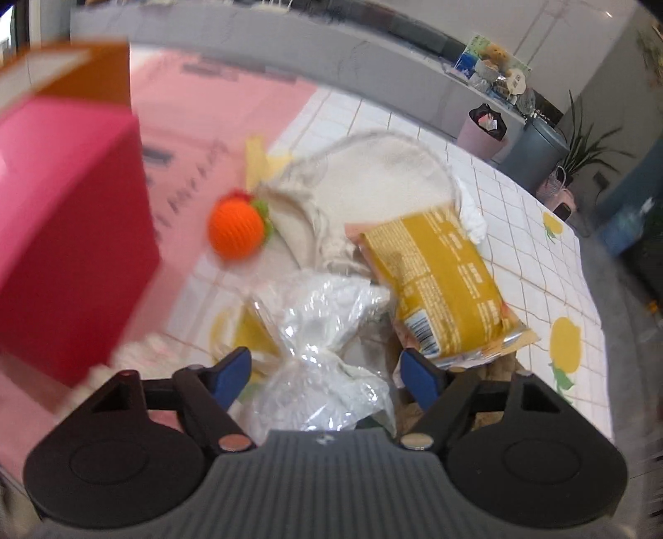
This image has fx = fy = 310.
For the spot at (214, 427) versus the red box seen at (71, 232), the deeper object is the red box seen at (71, 232).
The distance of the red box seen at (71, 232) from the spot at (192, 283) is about 94 mm.
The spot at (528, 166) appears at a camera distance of 1193 mm.
